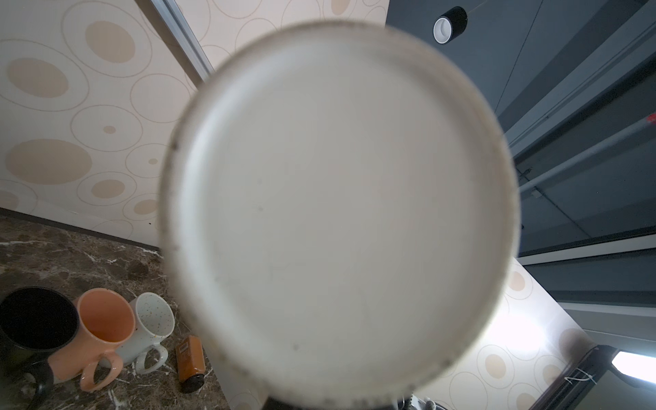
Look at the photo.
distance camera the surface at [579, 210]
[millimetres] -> Somewhere near 2290mm.
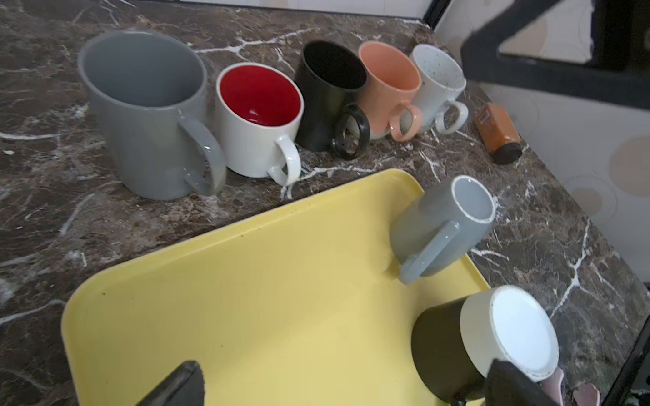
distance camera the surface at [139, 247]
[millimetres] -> Somewhere near 282mm.
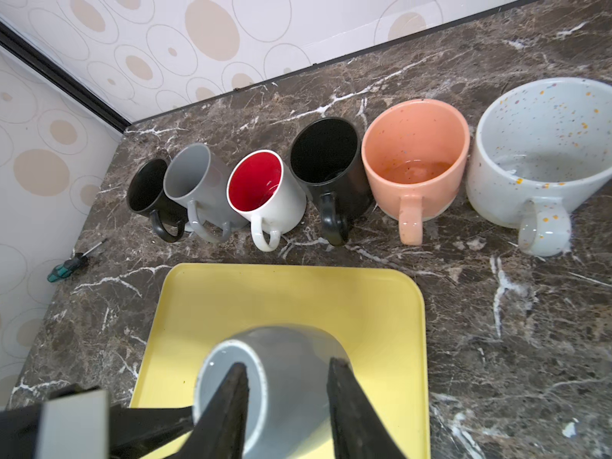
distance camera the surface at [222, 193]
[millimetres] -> Somewhere near 341mm.
